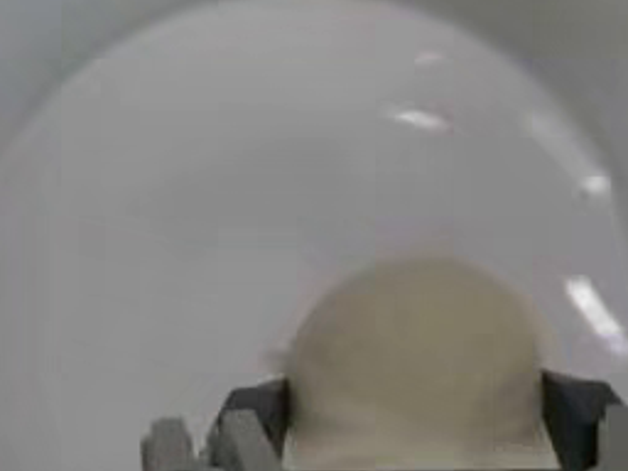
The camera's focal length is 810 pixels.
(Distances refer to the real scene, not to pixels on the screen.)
What is the direct line distance between the spot at pixel column 592, row 347 and the spot at pixel column 298, row 96?
18.5 cm
If I'm looking through this camera, how far away is the plate @ column 84, row 263?
34.6 cm
What is the depth value of the spot at pixel column 273, row 82?
35.3 cm
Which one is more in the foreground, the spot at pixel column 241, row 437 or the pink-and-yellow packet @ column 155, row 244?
not in frame
